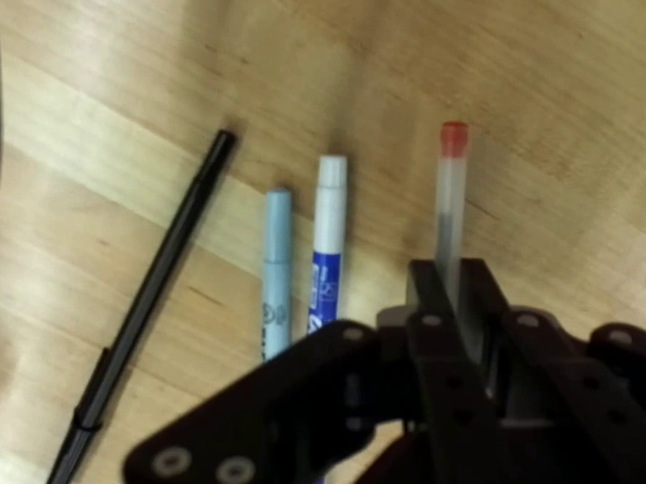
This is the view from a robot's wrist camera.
[request] Could you estimate how far the light teal pen seen at 277,271 is from the camera? Tell me briefly.
[reply] Approximately 0.181 m.
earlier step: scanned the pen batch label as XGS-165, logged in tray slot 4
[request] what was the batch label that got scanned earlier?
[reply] it was XGS-165
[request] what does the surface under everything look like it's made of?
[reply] it looks like light-colored wood.
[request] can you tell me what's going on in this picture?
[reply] a black gripper is holding a clear stick with a red tip above a wooden surface where a few pens and markers are lying.
[request] please estimate depth for the point at 622,202
Tell me briefly.
[reply] Approximately 0.182 m.
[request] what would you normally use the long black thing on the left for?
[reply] it looks like a pen, so it's for writing.
[request] Identify the one closer to the camera: the red pen seen at 452,188 or the point at 615,385. Answer in a sentence.
[reply] The point at 615,385 is closer.
